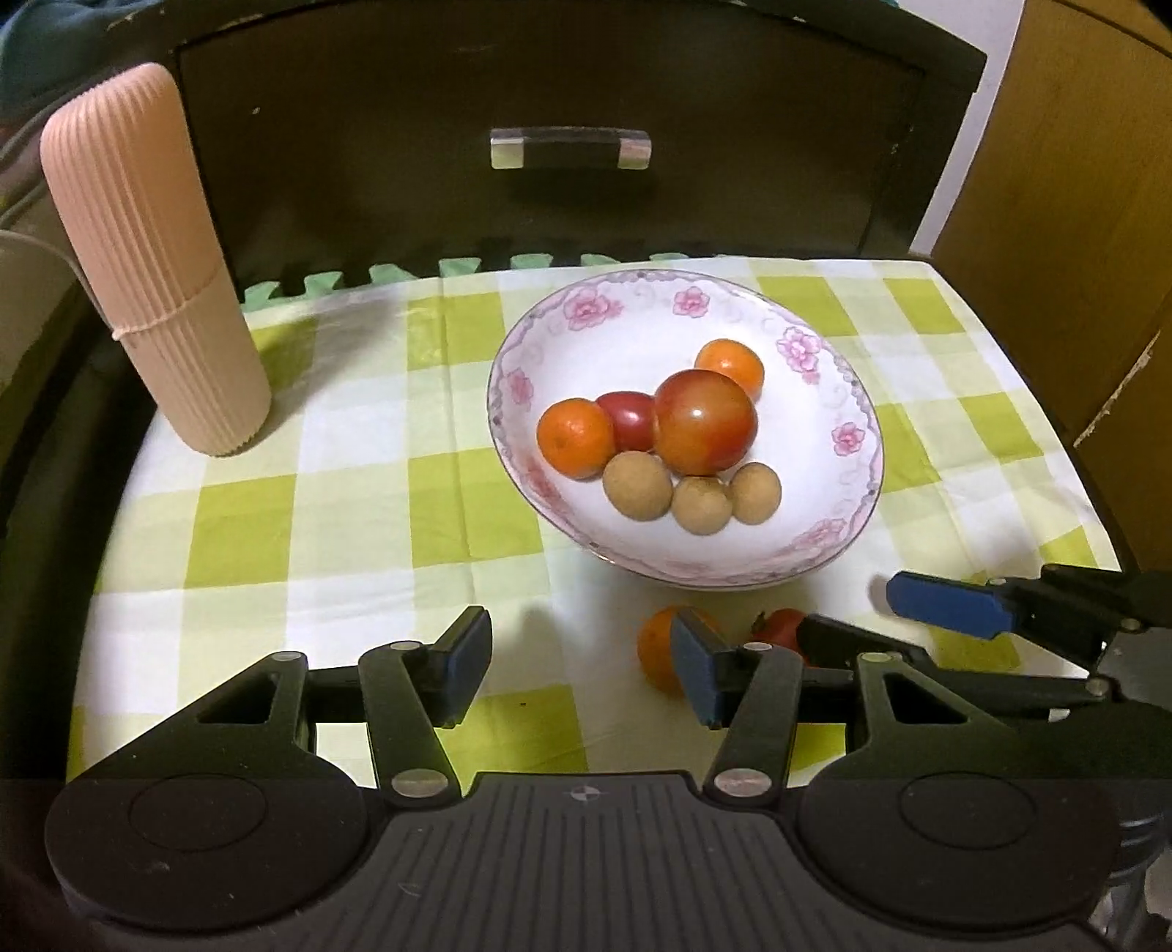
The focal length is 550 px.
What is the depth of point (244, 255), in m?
0.28
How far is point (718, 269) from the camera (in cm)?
32.9
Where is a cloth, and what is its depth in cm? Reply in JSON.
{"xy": [376, 513], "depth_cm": 22.5}
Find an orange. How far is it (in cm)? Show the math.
Pixel: (576, 431)
Endpoints: (548, 408), (605, 465)
Size in pixels = √((605 - 548)² + (465 - 408)²) = 81 px
True size ≈ 3.2 cm
Depth = focal length · true size / size in pixels = 550 · 3.2 / 81 = 21.7 cm
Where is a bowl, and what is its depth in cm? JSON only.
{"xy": [620, 329], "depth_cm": 27.7}
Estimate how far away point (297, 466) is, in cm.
23.4
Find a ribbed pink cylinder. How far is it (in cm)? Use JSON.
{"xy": [173, 348], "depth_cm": 16.8}
